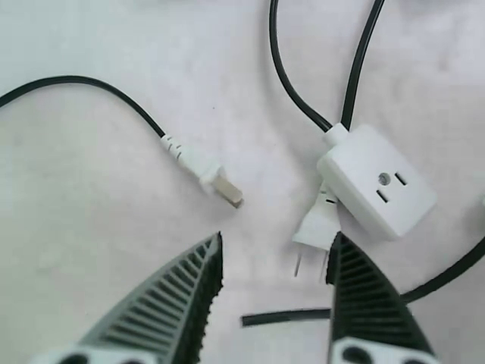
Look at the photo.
Operator: Which way does the plug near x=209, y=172 slide in the picture if it's pulled away from the white adaptor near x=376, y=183, left or right?
Robot: Left
Operator: If this photo were mirrored side-to-side, on which side of centre would the white adaptor be: left or right?
Robot: Left
